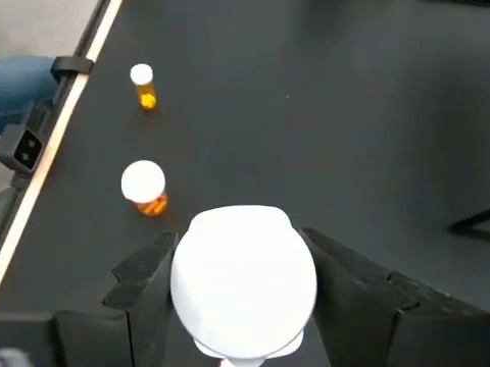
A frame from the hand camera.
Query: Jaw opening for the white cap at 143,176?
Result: approx. 4.5 centimeters
